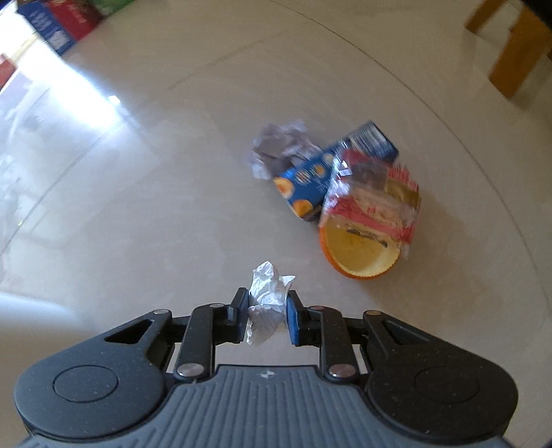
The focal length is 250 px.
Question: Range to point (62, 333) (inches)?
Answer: 10.8

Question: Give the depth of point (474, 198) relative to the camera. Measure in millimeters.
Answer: 243

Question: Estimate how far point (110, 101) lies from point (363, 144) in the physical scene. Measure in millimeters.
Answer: 455

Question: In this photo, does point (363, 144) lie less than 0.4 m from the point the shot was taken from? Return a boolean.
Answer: true

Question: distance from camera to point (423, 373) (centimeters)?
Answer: 5.0

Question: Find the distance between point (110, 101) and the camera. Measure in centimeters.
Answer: 38.4

